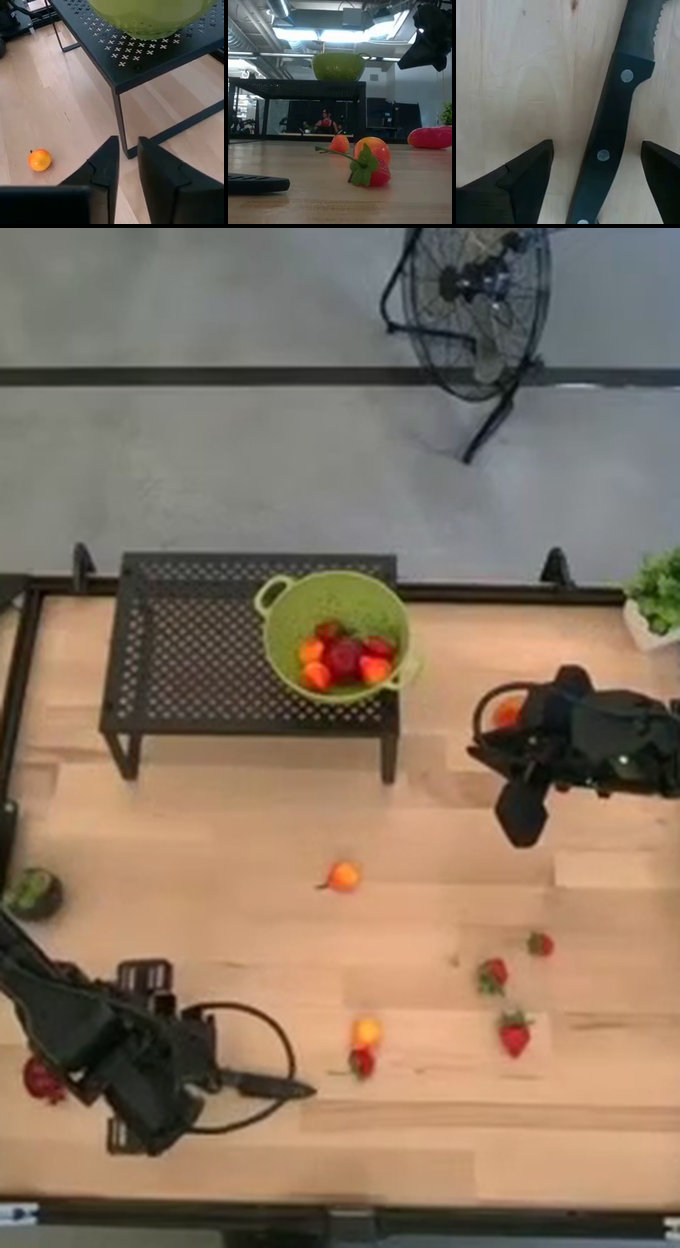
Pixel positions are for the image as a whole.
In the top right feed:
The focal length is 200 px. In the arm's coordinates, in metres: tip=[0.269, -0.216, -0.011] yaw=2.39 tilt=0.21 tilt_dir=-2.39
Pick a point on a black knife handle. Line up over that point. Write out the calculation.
Black knife handle: pixel (606, 149)
Where the gripper would land: (595, 149)
Offset right in the image ≈ 0.004 m
Offset up in the image ≈ 0.003 m
Image right, in the arm's axes = (cos(yaw), sin(yaw)) = (cos(2.39), sin(2.39)) = (-0.731, 0.683)
Image up, in the arm's axes = (-sin(yaw), cos(yaw)) = (-0.683, -0.731)
Move = offset right * image right + offset up * image up = 0.004 * (-0.731, 0.683) + 0.003 * (-0.683, -0.731) = (-0.005, 0.001) m
Goal = tip + move = (0.269, -0.216) + (-0.005, 0.001) = (0.264, -0.215) m
Distance to move = sqrt((-0.005)^2 + 0.001^2) = 0.005 m
Lined up before moving (within 0.02 m)? 0.005 < 0.02, so yes
